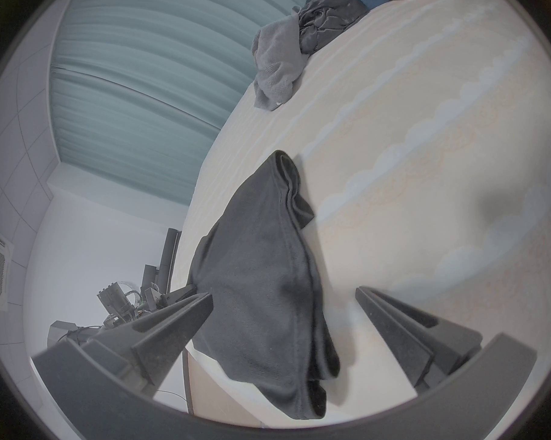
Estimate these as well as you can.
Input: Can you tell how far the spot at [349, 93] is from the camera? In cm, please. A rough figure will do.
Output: about 13 cm
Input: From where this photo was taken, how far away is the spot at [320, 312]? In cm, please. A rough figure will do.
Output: about 9 cm
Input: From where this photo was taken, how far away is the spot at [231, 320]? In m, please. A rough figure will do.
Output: about 0.16 m
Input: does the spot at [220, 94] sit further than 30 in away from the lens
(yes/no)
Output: yes
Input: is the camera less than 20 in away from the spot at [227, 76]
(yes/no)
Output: no
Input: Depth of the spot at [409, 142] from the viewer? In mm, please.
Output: about 74 mm
